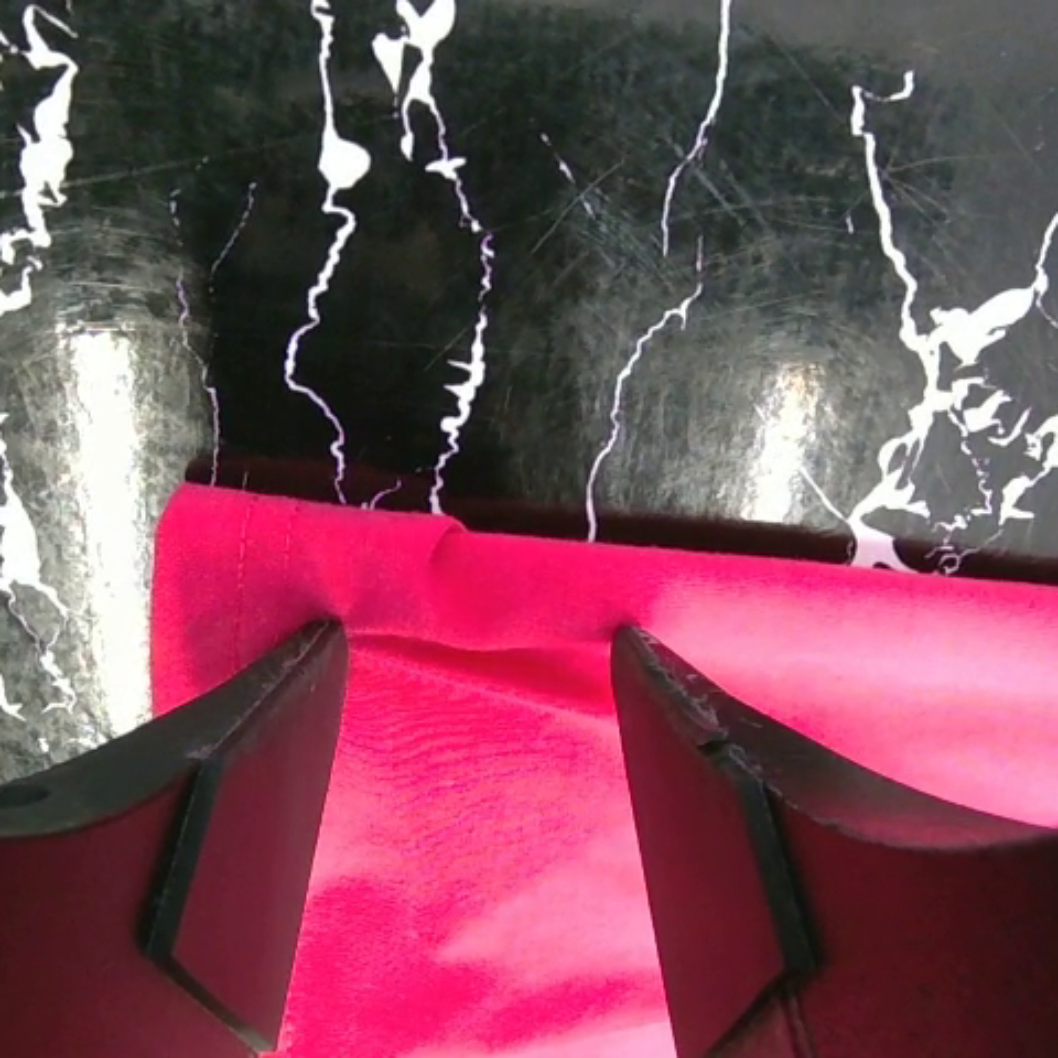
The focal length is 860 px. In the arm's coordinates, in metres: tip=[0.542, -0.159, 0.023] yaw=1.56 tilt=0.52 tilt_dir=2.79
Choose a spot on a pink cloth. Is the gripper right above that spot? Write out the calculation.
Pink cloth: at (477, 924)
Where the gripper would land: (473, 648)
Gap right in the picture: about 0.002 m
Gap up in the picture: about -0.064 m
Picture right, in the arm's axes = (cos(yaw), sin(yaw)) = (cos(1.56), sin(1.56)) = (0.011, 1.000)
Picture up, in the arm's axes = (-sin(yaw), cos(yaw)) = (-1.000, 0.011)
Move = gap right * picture right + gap up * picture up = 0.002 * (0.011, 1.000) + (-0.064) * (-1.000, 0.011) = (0.064, 0.001) m
Goal = tip + move = (0.542, -0.159) + (0.064, 0.001) = (0.606, -0.158) m
Distance to move = sqrt(0.064^2 + 0.001^2) = 0.064 m
Lined up (within 0.02 m)? 0.064 >= 0.02, so no
